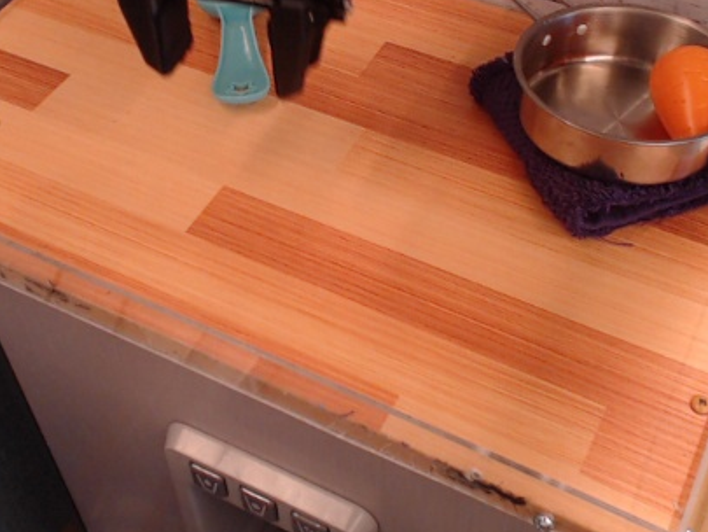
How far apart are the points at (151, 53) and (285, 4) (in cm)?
7.1
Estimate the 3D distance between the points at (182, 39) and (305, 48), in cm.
7.1
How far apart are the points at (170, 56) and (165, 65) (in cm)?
0.5
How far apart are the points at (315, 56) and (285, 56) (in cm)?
2.9
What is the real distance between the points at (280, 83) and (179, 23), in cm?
5.6
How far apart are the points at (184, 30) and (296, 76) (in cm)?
6.4
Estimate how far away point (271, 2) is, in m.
0.386
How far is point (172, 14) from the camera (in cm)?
42.8
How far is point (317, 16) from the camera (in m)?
0.395
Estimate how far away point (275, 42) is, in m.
0.397
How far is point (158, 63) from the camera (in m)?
0.427
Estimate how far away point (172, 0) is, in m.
0.425
